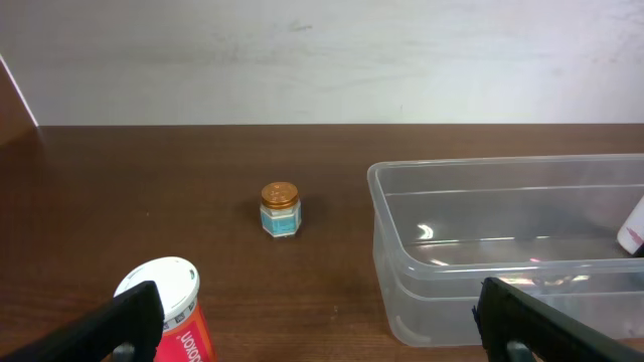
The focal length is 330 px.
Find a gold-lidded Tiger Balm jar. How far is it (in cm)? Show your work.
Location: (280, 210)
Endpoints: (280, 182), (280, 236)
Size in the image = 236 - 182 = 54 px
Physical size: about 5.9 cm
Distance from the camera = focal length * physical size / size in the image = 330 * 5.9 / 54 = 36.1 cm
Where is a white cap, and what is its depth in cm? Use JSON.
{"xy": [171, 270], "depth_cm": 16.3}
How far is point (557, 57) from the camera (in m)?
0.552
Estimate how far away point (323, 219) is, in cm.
38.5
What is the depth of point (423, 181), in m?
0.314
